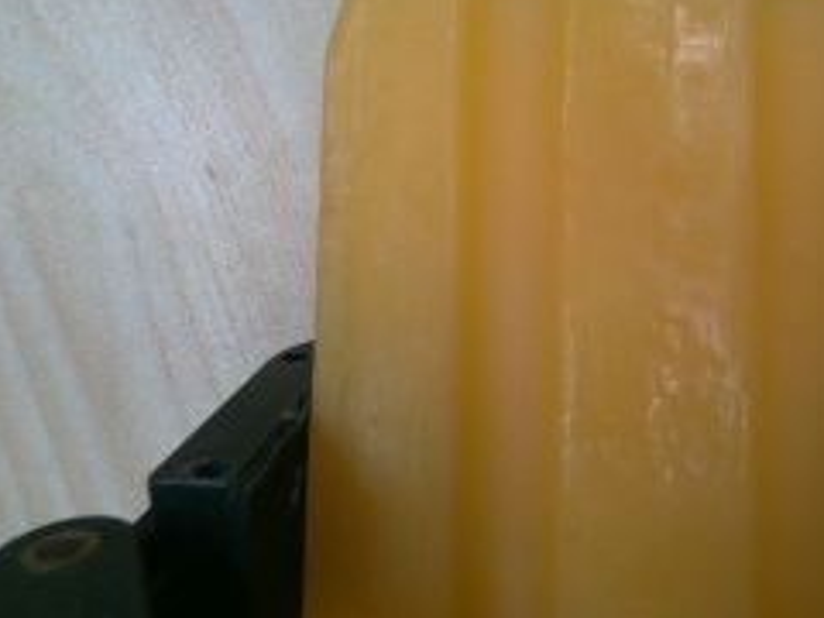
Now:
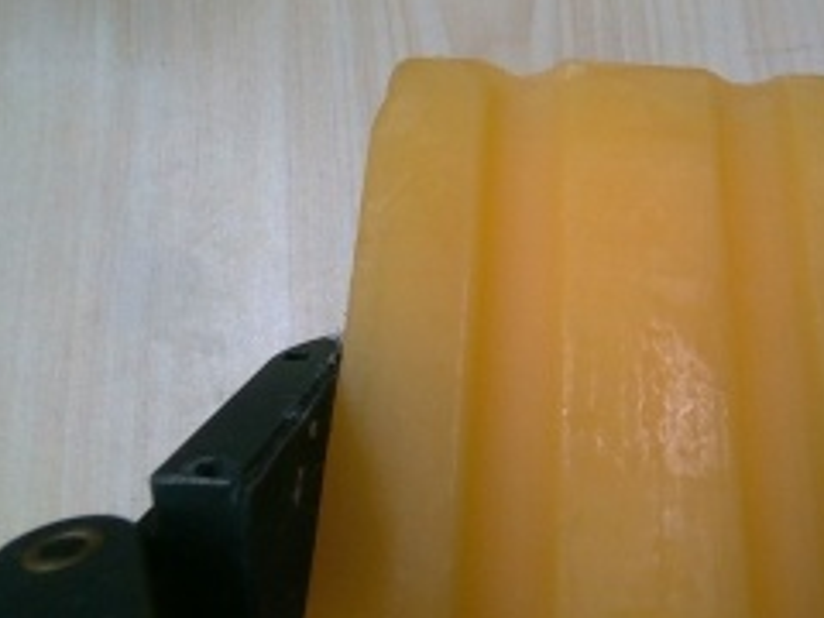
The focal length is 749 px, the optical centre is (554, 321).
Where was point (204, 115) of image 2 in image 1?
out of view
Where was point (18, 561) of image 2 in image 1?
on the gripper
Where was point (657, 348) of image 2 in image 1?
moved
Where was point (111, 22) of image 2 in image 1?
out of view
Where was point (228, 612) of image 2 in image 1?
on the gripper
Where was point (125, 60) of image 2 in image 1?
out of view
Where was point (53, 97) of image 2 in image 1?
out of view
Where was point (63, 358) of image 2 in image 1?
out of view
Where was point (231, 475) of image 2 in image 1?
on the gripper
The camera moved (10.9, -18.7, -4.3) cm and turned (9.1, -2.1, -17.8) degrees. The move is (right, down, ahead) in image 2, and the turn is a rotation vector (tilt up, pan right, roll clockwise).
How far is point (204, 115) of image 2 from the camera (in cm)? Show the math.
Same point in image 1: out of view, so can't triangulate
Depth ≈ 21.1 cm
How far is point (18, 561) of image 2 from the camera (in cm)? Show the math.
Same point in image 1: it moves with the camera, so can't triangulate
Depth ≈ 6.0 cm
